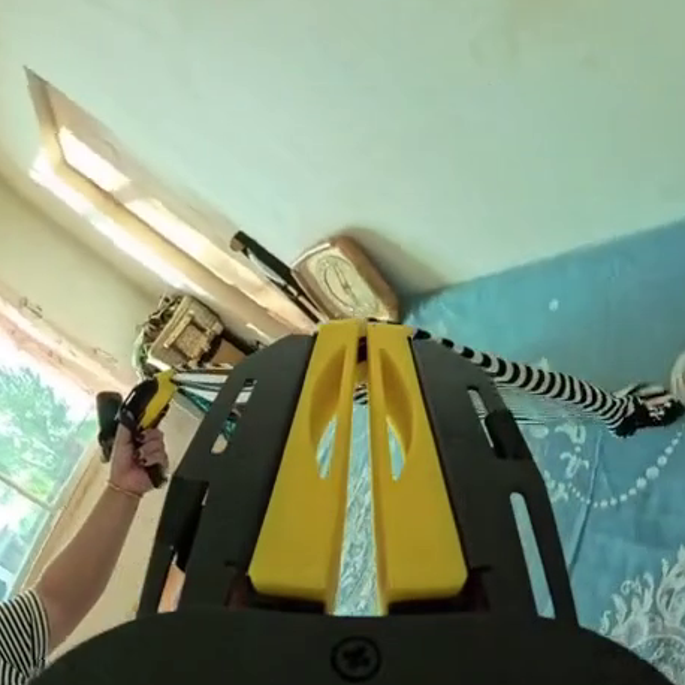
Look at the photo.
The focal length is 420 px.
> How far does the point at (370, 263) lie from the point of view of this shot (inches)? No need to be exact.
39 in
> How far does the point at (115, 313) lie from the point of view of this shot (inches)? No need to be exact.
99 in
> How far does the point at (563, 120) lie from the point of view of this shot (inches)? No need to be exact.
19 in
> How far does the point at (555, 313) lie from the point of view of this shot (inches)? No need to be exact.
24 in
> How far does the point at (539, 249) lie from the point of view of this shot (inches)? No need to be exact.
28 in
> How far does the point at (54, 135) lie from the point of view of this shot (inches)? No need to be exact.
56 in
